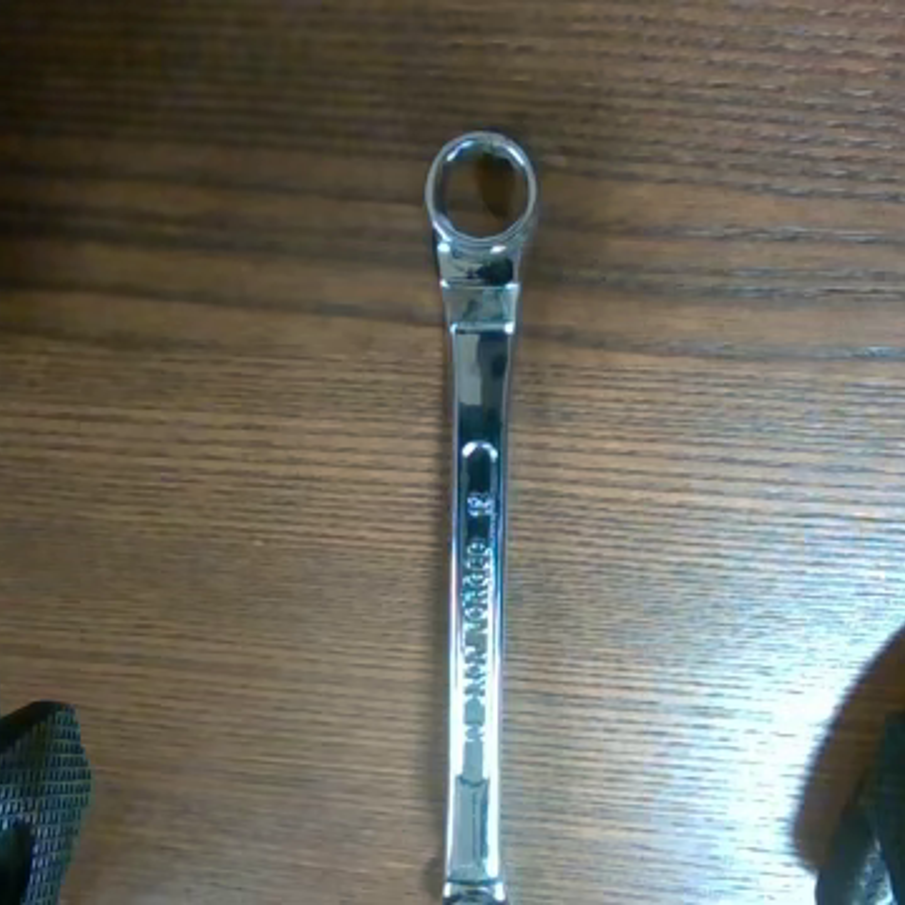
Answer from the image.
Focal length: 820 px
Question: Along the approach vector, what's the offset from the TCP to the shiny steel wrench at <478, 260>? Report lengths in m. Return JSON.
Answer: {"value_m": 0.066}

